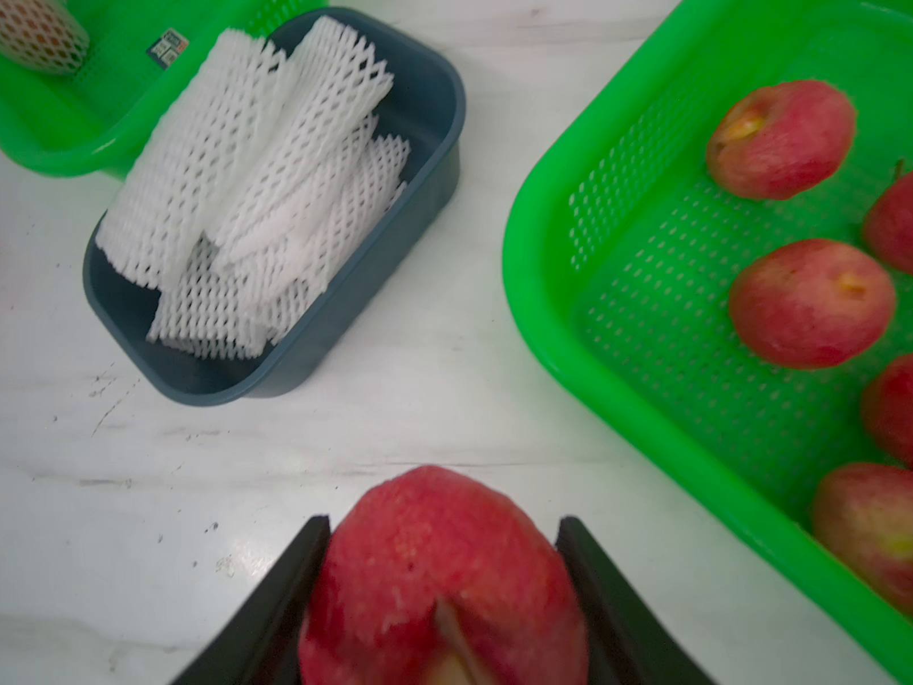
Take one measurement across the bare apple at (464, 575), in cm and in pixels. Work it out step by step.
Actual span ~ 4.9 cm
Edge pixels: (319, 575), (568, 575)
Span in pixels = 568 - 319 = 249 px
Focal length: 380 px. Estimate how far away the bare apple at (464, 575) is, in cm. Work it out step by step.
Depth = focal length * actual span / span in pixels = 380 * 4.9 / 249 = 7.5 cm
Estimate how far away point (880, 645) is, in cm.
11.0
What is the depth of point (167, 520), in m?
0.25
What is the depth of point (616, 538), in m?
0.21
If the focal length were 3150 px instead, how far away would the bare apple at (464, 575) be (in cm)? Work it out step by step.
Depth = focal length * actual span / span in pixels = 3150 * 4.9 / 249 = 62.0 cm
